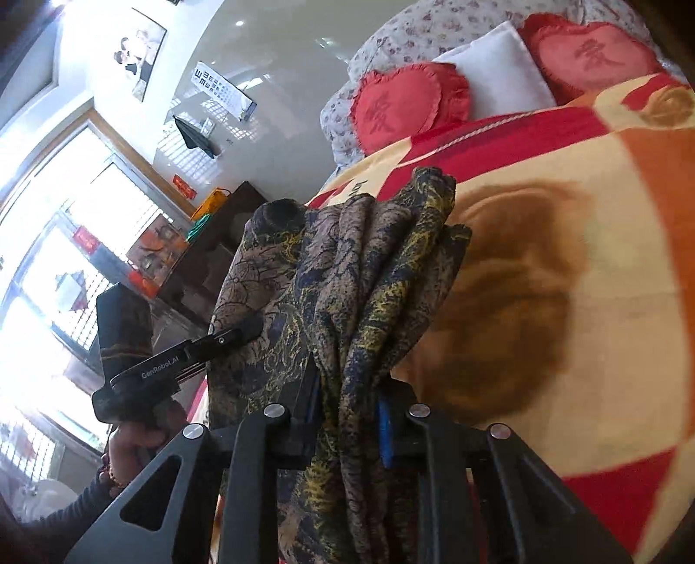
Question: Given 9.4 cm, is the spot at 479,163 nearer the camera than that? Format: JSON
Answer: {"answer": false}

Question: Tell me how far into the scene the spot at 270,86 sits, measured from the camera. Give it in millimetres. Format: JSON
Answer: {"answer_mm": 1036}

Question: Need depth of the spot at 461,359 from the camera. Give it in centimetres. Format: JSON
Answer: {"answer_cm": 16.4}

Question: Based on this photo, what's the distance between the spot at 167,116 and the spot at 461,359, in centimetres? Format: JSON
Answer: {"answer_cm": 228.1}

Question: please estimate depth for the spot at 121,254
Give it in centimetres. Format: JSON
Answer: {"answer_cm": 168.3}

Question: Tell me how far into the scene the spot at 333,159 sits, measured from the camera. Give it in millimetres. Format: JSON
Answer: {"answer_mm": 1330}

